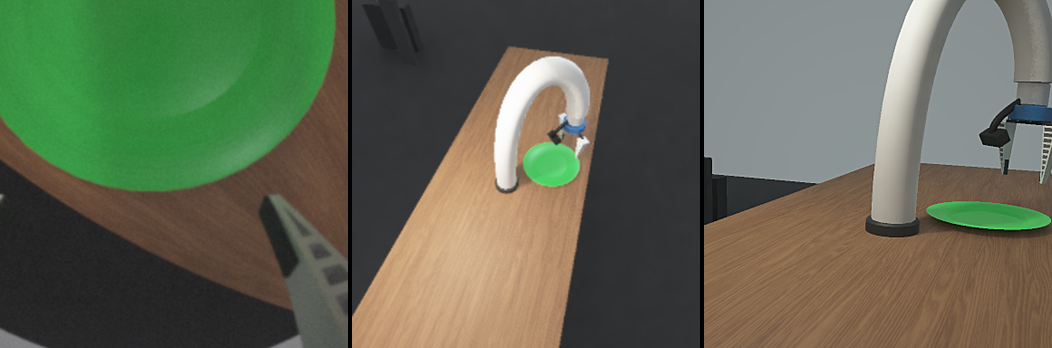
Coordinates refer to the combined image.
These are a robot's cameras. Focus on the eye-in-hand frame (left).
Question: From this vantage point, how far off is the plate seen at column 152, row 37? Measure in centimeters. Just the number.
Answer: 11.6

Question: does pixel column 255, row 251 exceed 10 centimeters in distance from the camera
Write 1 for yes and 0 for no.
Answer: 1

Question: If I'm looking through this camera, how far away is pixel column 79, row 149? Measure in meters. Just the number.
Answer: 0.141

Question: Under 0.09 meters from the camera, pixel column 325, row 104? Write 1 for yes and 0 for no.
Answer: 0

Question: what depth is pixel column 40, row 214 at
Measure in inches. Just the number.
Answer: 48.0

